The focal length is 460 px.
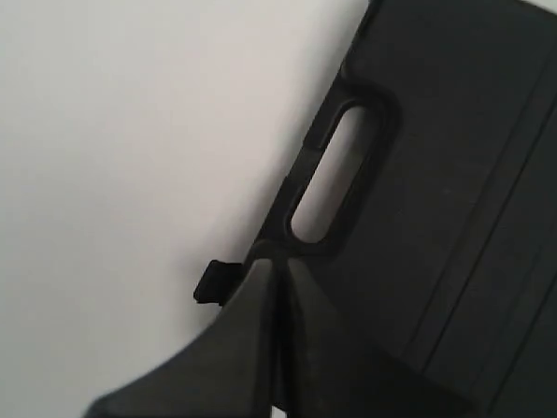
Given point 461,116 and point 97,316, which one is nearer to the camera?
point 461,116

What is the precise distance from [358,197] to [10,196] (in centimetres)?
24.7

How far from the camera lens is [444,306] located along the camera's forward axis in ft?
0.825

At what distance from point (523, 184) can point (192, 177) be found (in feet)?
0.669

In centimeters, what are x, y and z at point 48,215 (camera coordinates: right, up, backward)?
(-16.4, -0.4, -32.9)

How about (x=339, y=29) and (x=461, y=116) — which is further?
(x=339, y=29)

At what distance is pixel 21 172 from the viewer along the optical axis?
331 mm

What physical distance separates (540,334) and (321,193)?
0.146 metres

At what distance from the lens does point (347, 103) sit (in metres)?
0.273

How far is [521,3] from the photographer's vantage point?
253 millimetres

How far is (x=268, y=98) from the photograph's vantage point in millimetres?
315

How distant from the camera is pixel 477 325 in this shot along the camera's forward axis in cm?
25.0

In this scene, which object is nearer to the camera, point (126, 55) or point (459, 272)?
point (459, 272)

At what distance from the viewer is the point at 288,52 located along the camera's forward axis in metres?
0.315

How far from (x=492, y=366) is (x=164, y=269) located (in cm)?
20.9

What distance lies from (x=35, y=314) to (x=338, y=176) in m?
0.232

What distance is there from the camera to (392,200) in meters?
0.258

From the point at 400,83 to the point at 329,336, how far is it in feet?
0.691

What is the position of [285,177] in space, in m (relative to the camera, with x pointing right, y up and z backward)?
(0.005, 0.022, -0.312)

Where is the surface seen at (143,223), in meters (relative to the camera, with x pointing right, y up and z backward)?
(-0.094, -0.010, -0.322)

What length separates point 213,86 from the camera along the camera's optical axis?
320 millimetres
